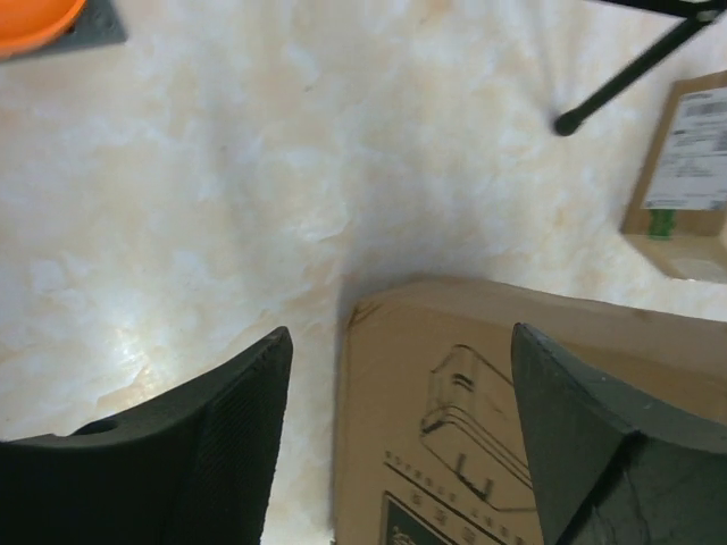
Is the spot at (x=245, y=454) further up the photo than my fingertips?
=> No.
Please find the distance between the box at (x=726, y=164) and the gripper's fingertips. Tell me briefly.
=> Distance is 0.419 metres.
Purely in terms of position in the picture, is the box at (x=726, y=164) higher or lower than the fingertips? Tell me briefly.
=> In the picture, the box at (x=726, y=164) appears higher than the fingertips.
